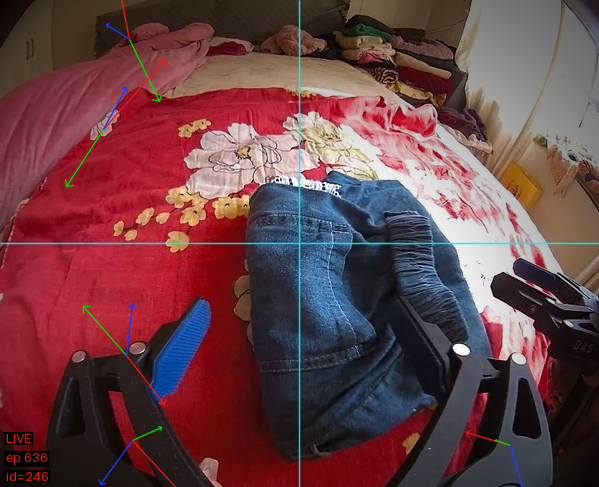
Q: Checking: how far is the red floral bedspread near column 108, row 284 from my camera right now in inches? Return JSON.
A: {"estimate_in": 6.0}
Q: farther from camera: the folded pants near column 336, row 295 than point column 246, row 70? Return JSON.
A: {"estimate": false}
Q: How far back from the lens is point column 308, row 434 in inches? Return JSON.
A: {"estimate_in": 3.4}
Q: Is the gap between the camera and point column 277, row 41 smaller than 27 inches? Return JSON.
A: {"estimate": false}
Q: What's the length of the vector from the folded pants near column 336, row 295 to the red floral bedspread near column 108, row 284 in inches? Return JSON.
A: {"estimate_in": 7.4}
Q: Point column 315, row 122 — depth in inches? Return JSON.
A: {"estimate_in": 14.4}
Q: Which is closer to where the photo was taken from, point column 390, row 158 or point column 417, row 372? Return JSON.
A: {"estimate": "point column 417, row 372"}
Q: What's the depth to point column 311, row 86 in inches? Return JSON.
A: {"estimate_in": 25.6}
